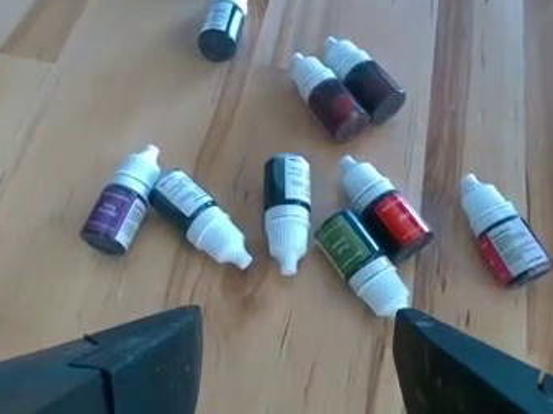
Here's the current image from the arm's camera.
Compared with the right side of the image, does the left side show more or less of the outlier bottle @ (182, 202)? more
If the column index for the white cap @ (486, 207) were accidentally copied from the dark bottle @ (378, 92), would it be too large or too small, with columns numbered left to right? too small
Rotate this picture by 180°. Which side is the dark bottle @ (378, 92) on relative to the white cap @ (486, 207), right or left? right
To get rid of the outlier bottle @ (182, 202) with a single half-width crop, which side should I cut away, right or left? left
